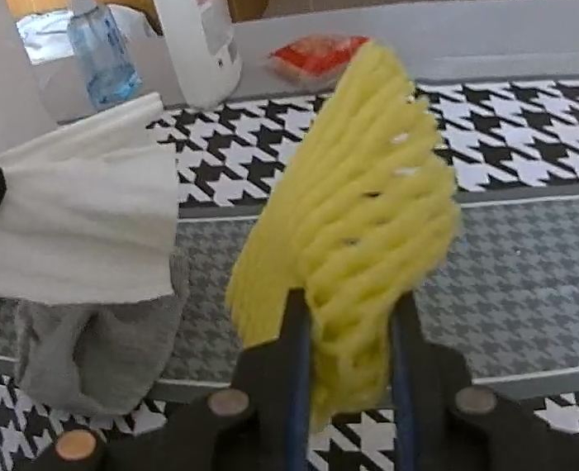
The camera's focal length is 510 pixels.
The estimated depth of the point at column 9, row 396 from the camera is twenty-two centimetres.
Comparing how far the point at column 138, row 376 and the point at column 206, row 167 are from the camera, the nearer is the point at column 138, row 376.
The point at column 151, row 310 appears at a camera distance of twenty-four centimetres.
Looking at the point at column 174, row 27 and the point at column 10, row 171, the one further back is the point at column 174, row 27.
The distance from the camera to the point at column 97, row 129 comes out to seventeen centimetres.
